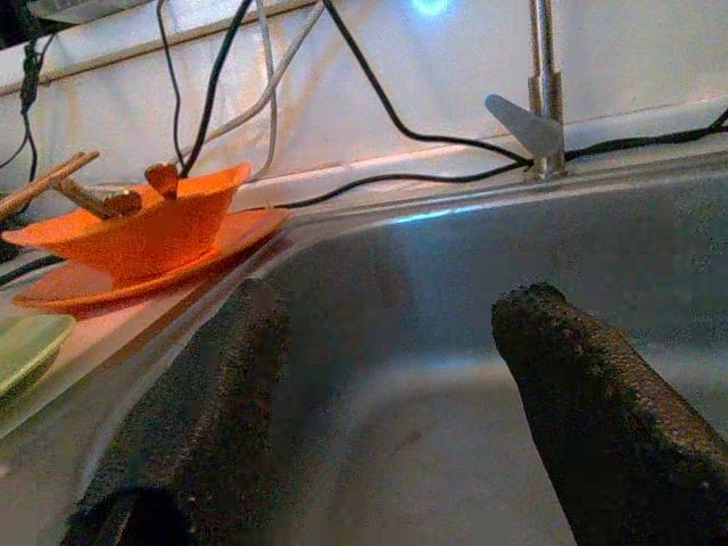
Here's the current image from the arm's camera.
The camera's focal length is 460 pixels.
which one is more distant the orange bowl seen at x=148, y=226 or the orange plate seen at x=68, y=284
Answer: orange plate
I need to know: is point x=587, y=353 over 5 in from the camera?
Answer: No.
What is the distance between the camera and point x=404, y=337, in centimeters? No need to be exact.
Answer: 43
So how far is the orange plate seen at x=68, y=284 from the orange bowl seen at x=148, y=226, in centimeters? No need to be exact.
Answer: 12
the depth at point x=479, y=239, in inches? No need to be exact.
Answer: 16
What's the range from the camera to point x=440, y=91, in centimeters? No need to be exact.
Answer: 45
